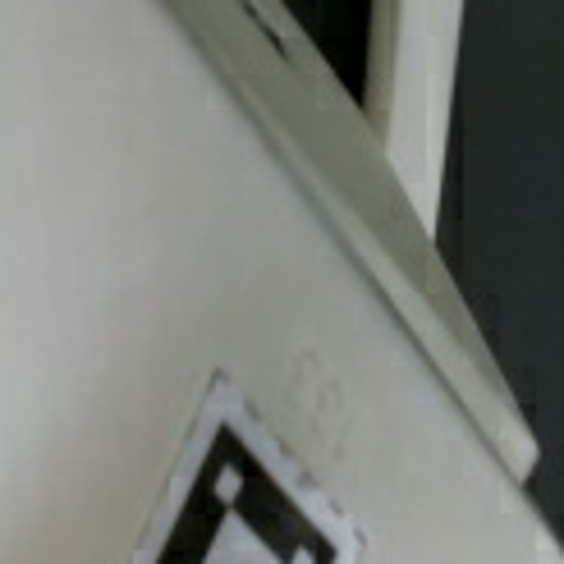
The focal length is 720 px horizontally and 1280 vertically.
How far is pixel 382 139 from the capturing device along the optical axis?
0.796 feet

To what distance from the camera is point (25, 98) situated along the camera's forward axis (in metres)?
0.08

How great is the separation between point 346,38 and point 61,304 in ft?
0.62

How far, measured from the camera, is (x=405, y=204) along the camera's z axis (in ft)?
0.67

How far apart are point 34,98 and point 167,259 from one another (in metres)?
0.02

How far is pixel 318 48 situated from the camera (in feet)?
0.84

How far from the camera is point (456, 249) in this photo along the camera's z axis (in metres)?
0.28

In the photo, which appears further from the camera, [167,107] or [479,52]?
[479,52]

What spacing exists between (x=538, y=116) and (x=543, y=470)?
0.303ft

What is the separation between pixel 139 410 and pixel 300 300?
0.02m

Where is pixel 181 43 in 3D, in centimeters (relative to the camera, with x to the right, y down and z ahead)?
(-1.1, -1.4, 7.9)

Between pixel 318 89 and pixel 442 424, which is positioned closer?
pixel 442 424

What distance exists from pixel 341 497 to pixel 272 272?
0.80 inches

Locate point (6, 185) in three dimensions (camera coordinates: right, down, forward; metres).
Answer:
(-0.029, -0.006, 0.078)

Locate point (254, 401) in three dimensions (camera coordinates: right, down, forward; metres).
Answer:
(-0.003, 0.008, 0.089)

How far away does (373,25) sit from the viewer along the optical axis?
25.5 centimetres

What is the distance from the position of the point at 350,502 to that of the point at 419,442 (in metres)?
0.01

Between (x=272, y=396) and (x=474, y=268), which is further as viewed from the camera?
(x=474, y=268)

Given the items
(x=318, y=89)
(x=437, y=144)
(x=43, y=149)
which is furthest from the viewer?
(x=437, y=144)

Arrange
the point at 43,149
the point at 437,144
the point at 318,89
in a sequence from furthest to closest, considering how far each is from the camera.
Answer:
the point at 437,144 → the point at 318,89 → the point at 43,149

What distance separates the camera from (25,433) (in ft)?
0.28

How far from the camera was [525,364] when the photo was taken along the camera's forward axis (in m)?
0.30

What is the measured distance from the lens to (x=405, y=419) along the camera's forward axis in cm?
9.3
